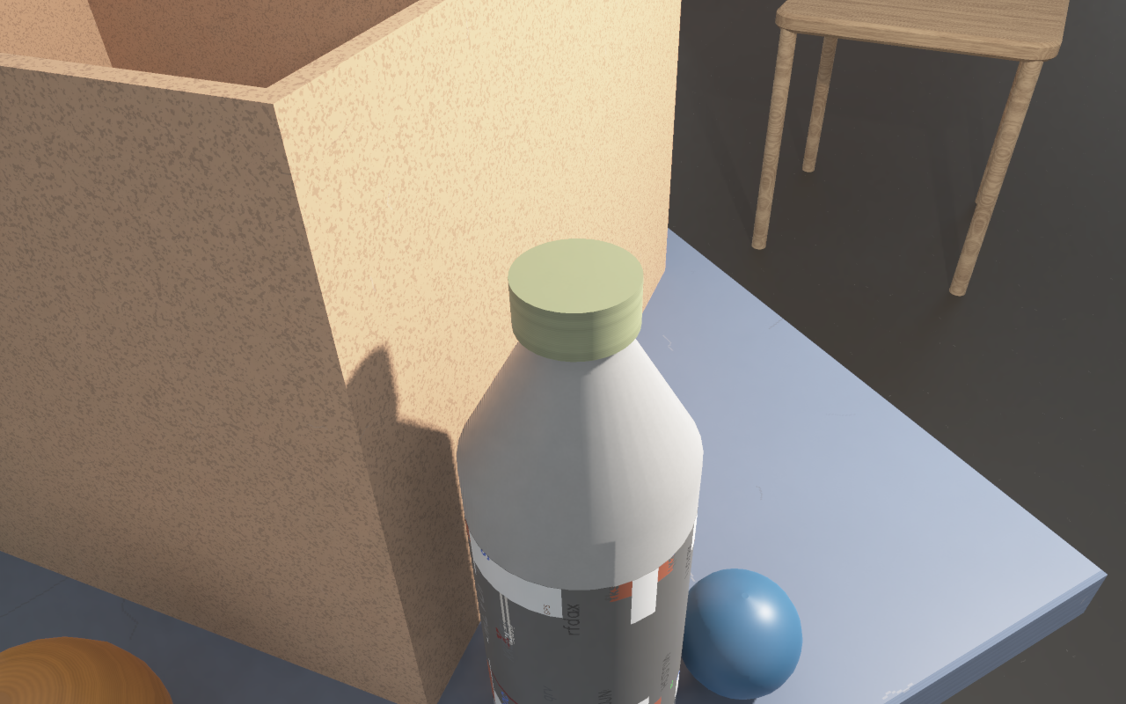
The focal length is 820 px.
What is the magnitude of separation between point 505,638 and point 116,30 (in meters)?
0.510

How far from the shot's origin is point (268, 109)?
149 millimetres

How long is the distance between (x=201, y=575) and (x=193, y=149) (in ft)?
0.586

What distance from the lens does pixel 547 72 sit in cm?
26.4

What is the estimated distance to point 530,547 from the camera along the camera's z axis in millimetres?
194

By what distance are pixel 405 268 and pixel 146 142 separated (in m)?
0.063

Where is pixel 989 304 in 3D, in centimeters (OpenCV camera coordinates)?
(77.7, -8.7, 149.2)

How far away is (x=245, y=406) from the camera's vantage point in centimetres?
21.0

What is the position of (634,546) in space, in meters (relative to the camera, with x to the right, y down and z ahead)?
(0.017, 0.046, 0.194)

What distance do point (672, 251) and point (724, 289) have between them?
0.051 meters

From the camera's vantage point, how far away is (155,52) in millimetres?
539

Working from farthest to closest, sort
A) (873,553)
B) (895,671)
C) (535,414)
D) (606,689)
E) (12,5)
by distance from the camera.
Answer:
(12,5)
(873,553)
(895,671)
(606,689)
(535,414)

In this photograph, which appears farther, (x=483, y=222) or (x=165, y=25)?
(x=165, y=25)

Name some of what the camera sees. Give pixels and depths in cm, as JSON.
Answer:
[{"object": "ball", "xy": [741, 634], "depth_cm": 26.3}]

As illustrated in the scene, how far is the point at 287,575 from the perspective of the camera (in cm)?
26.1

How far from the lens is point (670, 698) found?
0.262 metres

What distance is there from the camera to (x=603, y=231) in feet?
1.184

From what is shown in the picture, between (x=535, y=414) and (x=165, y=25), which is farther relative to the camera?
(x=165, y=25)
